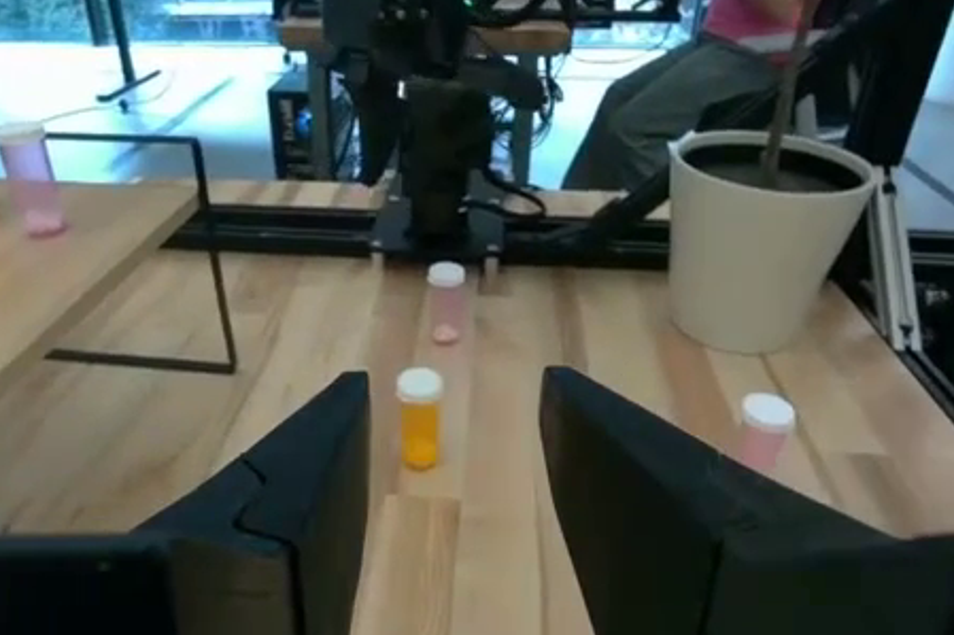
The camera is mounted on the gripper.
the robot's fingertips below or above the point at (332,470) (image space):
above
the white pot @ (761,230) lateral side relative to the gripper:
right
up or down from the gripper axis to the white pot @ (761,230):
down
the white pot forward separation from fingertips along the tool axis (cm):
35.5
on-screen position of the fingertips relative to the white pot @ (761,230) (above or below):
below
